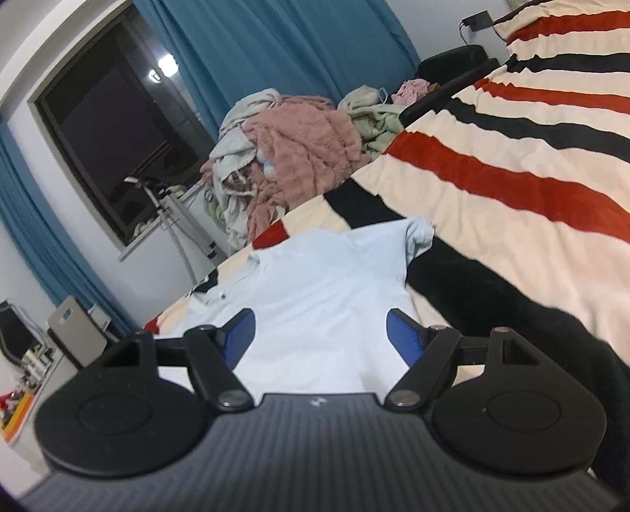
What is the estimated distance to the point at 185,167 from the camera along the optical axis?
181.2cm

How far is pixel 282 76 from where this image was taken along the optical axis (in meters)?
1.588

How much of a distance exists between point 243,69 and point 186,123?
547 mm

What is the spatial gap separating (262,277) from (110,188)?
6.041 ft

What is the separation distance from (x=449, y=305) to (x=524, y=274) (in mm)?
96

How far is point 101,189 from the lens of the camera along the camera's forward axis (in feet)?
5.451

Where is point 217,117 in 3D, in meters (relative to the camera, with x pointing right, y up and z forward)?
(-0.609, 0.751, 1.553)

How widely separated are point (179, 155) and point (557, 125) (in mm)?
2021

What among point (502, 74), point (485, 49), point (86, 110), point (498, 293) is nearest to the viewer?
point (498, 293)

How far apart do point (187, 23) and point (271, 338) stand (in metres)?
1.903

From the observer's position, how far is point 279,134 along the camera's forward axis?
3.800 feet

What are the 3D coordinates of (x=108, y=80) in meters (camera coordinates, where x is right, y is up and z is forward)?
(-1.514, 1.166, 1.429)

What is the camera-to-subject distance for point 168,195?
1.386m

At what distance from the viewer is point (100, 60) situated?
1.339 meters

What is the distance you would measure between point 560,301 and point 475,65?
5.060 feet

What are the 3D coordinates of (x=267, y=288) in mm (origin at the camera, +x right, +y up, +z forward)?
(-98, -82, 531)

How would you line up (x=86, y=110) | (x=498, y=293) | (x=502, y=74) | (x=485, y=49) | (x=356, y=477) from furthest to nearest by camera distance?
(x=86, y=110) > (x=485, y=49) > (x=502, y=74) > (x=498, y=293) > (x=356, y=477)

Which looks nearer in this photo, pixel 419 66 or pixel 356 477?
pixel 356 477

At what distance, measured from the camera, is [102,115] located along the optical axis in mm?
1506

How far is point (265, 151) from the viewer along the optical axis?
46.00 inches

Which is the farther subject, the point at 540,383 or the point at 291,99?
the point at 291,99

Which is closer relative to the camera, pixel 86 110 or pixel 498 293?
pixel 498 293

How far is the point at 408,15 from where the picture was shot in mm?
1472
